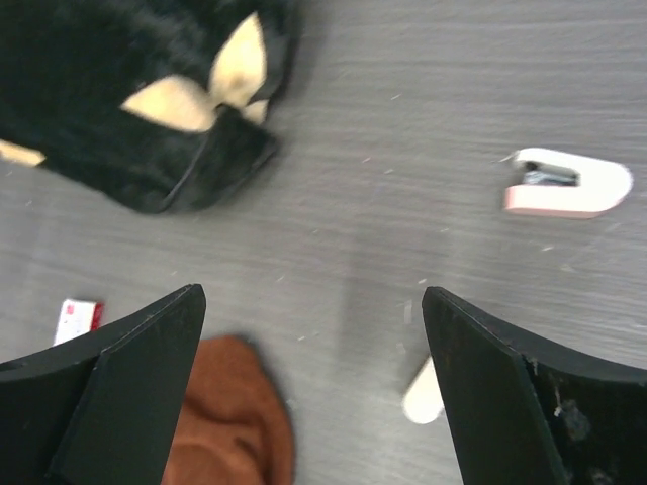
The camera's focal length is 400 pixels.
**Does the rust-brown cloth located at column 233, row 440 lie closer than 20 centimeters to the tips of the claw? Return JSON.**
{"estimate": true}

